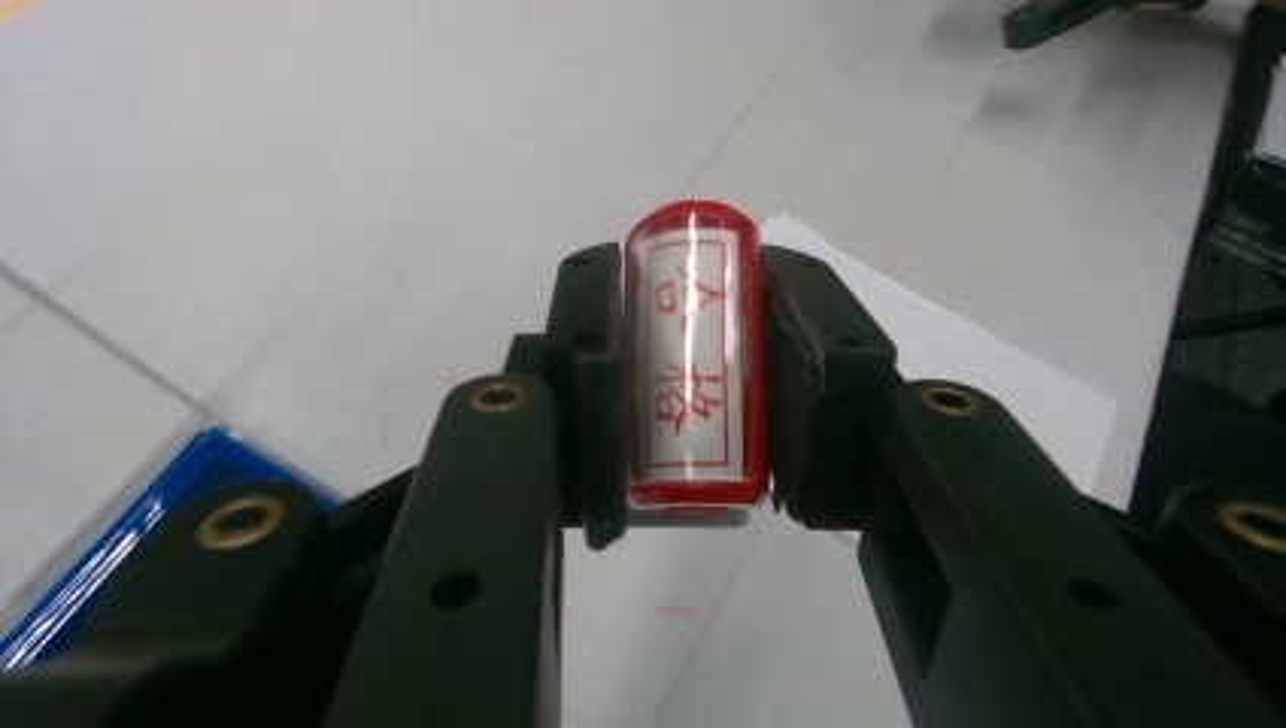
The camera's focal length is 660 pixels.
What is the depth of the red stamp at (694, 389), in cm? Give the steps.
Physical span ≈ 4.7 cm
Endpoints: (694, 201), (694, 508)
Apparent span = 508 − 201 = 307 px
Depth = focal length × physical span / apparent span = 660 × 4.7 / 307 = 10.1 cm
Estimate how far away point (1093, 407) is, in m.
0.248
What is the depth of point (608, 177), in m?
0.281
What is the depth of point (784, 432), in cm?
9.5
